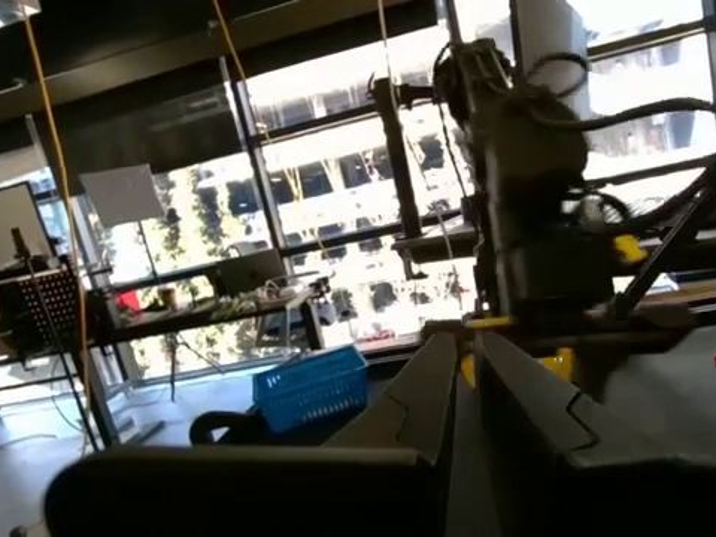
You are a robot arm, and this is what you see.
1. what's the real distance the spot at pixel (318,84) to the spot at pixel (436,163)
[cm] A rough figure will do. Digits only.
94
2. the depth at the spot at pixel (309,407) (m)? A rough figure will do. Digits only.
0.64
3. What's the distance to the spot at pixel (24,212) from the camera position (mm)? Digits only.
3419
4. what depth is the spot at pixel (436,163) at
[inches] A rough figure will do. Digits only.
116
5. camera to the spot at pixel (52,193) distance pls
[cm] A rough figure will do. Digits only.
358
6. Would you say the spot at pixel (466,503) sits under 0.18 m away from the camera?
no
